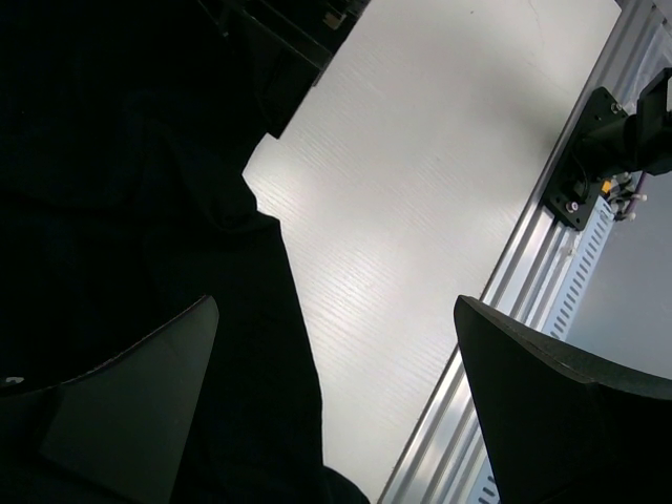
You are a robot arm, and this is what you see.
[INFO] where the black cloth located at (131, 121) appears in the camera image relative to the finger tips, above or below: above
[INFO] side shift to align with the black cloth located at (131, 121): 6.2in left
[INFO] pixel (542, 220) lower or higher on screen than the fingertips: higher
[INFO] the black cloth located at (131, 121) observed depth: 12.3in
